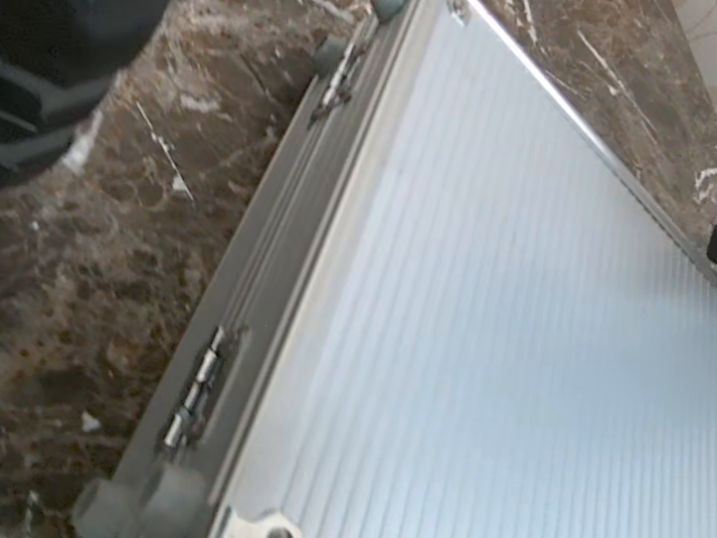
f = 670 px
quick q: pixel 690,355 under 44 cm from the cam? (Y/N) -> Y
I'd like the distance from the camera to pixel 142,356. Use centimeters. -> 18.4 cm or so.
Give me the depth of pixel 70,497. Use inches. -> Approximately 6.3 in.
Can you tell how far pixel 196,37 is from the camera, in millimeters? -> Roughly 234 mm.
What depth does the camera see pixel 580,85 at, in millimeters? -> Estimated at 439 mm.
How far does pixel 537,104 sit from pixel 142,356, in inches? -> Around 6.2 in, point to point.
